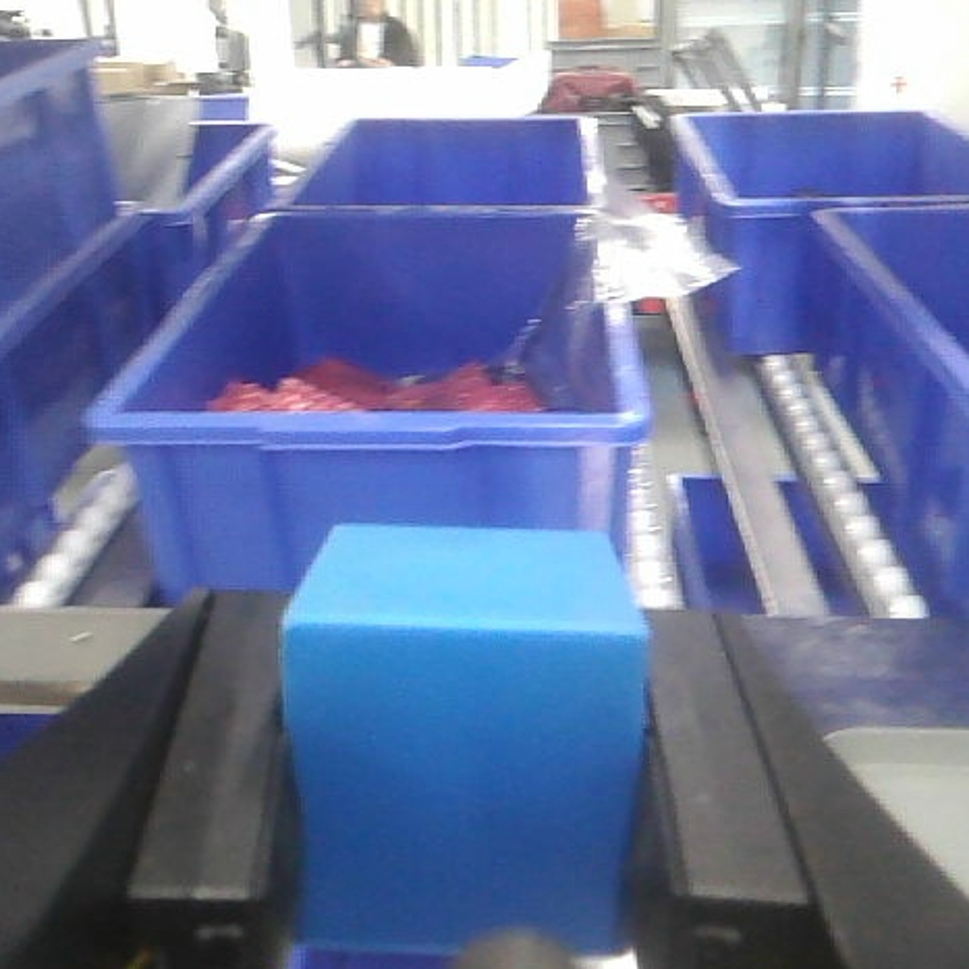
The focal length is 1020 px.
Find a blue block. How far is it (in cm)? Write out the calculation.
Position in the image: (465, 665)
Opposite edges: (291, 738), (642, 738)
Size in pixels = 642 - 291 = 351 px
Actual size ≈ 3.3 cm
Distance from the camera = focal length × actual size / size in pixels = 1020 × 3.3 / 351 = 9.6 cm
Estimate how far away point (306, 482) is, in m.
0.644
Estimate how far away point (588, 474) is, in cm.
63.2
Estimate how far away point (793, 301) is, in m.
1.038
